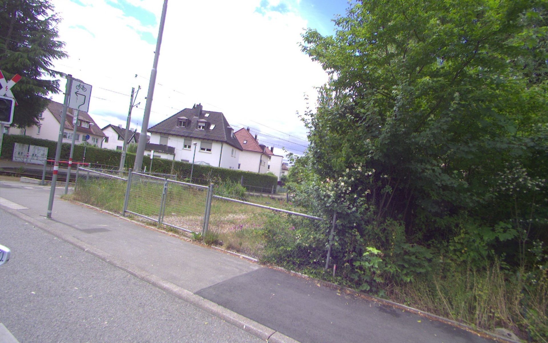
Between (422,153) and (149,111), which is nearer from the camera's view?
(422,153)

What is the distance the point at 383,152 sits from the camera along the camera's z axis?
4353 millimetres

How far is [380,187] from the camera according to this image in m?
4.62

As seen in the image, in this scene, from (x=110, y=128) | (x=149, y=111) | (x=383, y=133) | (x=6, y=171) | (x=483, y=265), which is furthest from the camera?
(x=110, y=128)

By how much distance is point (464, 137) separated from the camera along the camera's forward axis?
5.37 meters

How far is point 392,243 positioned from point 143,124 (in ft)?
40.7

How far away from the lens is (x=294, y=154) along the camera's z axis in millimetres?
5188

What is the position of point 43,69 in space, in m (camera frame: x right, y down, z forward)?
(-17.03, -7.71, 20.67)

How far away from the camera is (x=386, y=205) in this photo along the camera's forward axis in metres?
5.07

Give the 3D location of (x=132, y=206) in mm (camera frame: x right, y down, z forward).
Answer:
(-4035, 736, 7957)

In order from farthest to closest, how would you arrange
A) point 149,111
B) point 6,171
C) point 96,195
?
point 6,171 > point 149,111 > point 96,195

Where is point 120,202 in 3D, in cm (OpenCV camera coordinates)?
(-444, 65, 808)

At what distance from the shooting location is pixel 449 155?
14.0 feet

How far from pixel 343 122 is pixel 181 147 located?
128 ft

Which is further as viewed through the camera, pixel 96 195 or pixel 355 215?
pixel 96 195

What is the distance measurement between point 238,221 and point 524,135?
6.83m

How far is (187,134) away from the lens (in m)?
40.7

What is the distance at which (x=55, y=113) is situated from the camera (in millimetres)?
50619

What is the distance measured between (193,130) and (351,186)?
132 ft

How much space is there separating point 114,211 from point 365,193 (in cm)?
658

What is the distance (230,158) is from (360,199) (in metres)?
40.9

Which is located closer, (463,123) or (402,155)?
(402,155)

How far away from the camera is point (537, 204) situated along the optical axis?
446 cm
